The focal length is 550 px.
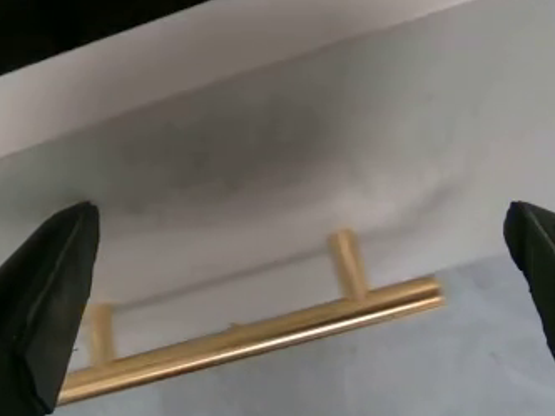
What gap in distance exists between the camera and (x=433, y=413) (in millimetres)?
603

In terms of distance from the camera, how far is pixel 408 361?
62.2 cm

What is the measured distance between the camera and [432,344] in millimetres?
622

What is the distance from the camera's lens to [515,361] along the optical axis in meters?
0.602
